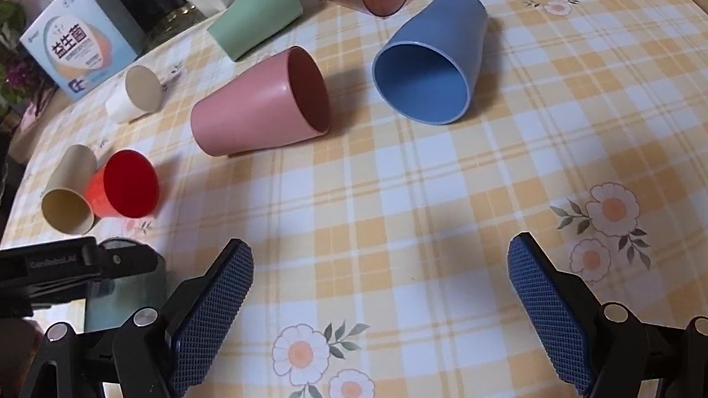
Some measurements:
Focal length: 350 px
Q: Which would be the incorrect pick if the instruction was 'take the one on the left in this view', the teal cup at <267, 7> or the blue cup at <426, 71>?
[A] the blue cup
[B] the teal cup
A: [A] the blue cup
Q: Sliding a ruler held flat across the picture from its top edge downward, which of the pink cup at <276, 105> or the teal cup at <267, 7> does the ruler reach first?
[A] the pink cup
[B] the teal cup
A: [B] the teal cup
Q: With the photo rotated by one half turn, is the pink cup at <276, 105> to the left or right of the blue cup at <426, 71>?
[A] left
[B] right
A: [B] right
